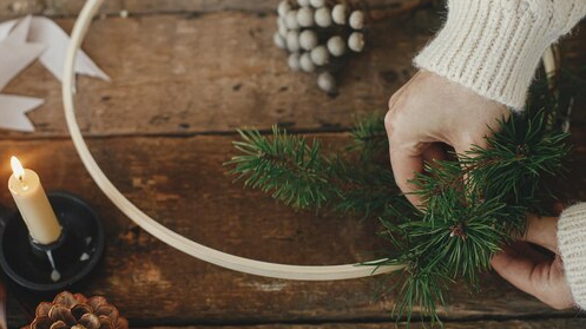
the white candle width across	0.021 m.
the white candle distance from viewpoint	0.756 m.
